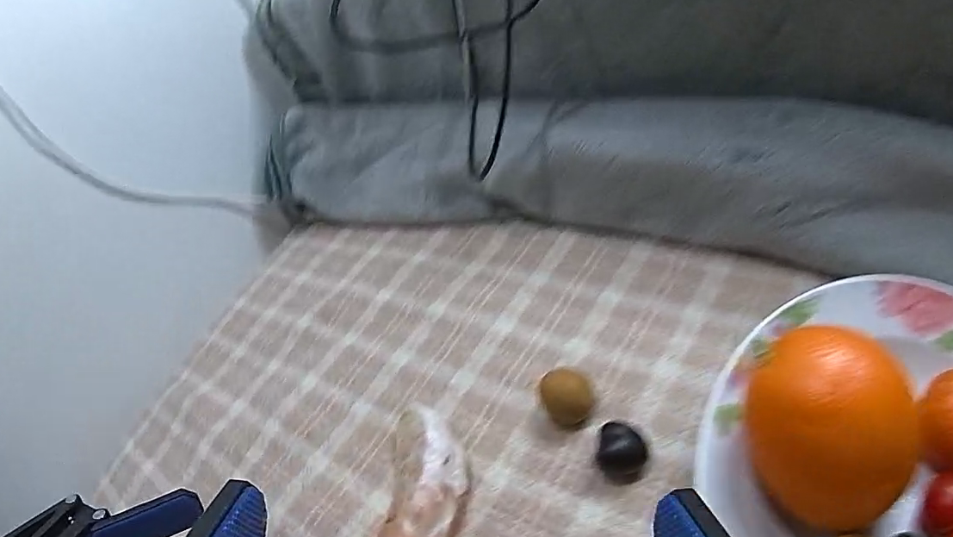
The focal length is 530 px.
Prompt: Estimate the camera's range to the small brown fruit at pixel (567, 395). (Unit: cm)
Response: Close to 23.3 centimetres.

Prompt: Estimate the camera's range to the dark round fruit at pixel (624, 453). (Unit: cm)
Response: Close to 20.8 centimetres.

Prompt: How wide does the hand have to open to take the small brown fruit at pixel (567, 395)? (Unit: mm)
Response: Probably around 23 millimetres.

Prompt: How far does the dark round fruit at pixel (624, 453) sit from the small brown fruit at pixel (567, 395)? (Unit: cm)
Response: Best guess: 3.9 centimetres.

